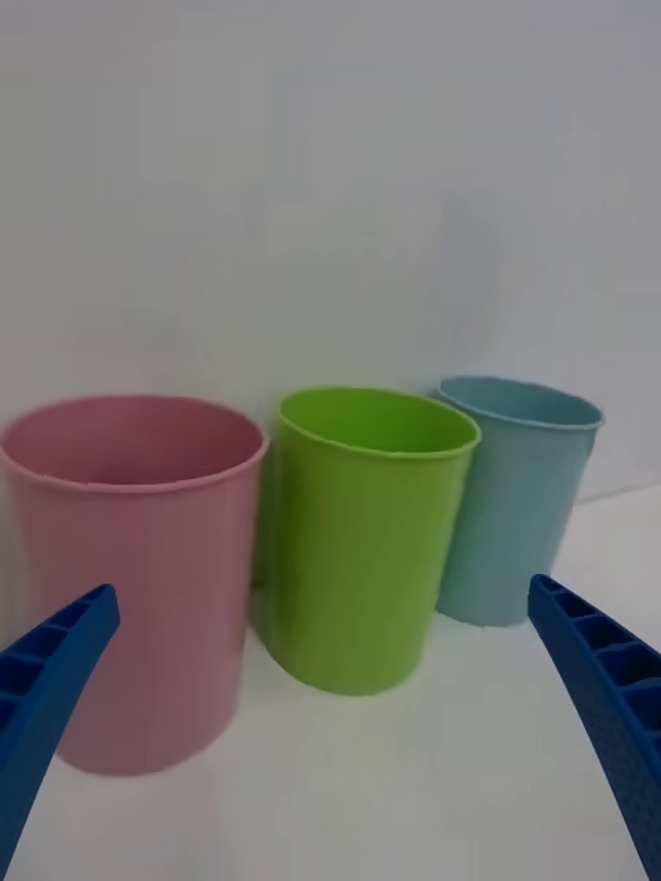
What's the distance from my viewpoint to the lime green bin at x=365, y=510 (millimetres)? Estimated at 380 millimetres.
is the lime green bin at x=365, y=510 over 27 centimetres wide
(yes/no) No.
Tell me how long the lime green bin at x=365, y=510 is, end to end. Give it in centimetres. I make the lime green bin at x=365, y=510 about 26.3 centimetres.
